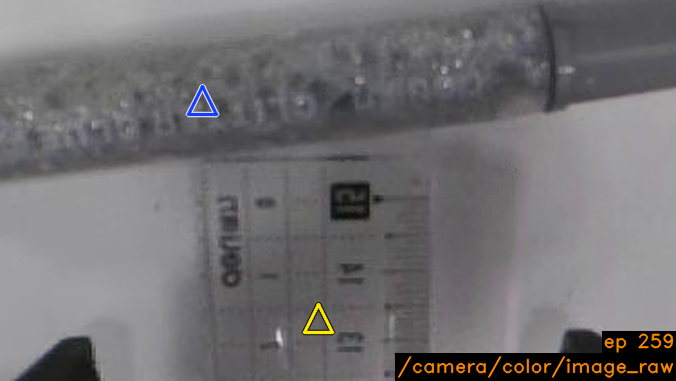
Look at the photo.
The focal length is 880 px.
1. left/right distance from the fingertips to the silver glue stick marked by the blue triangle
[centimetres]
1.4 cm left
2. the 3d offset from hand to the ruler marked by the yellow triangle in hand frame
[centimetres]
0.1 cm left, 0.8 cm up and 0.2 cm back
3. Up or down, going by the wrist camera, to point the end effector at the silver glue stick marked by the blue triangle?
Up
